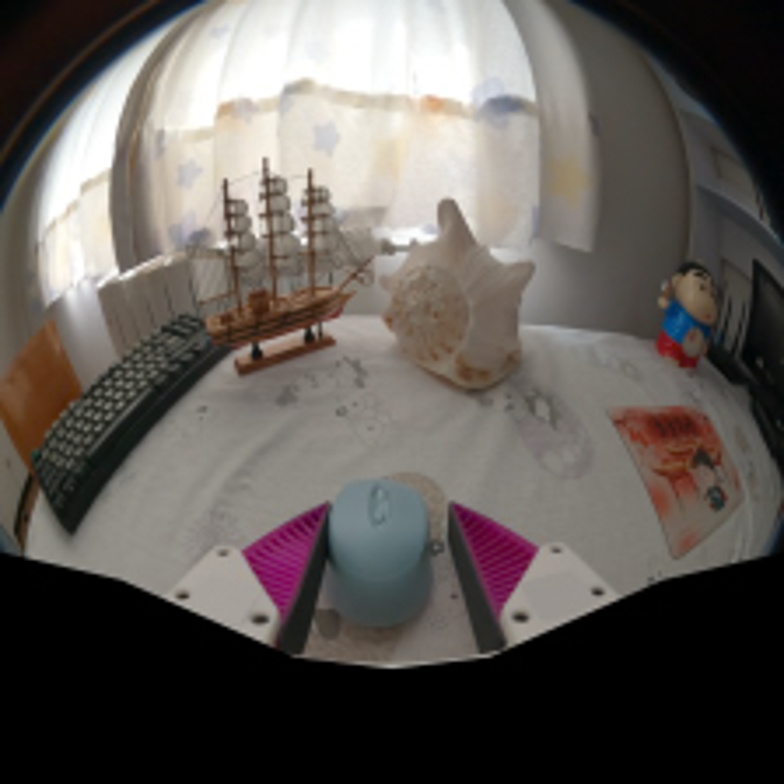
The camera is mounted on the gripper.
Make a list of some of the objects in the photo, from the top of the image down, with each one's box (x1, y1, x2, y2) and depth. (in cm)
1. wooden model sailing ship: [206, 161, 378, 374]; 32.7 cm
2. white conch shell: [382, 200, 536, 388]; 30.5 cm
3. brown wooden board: [234, 332, 336, 374]; 35.0 cm

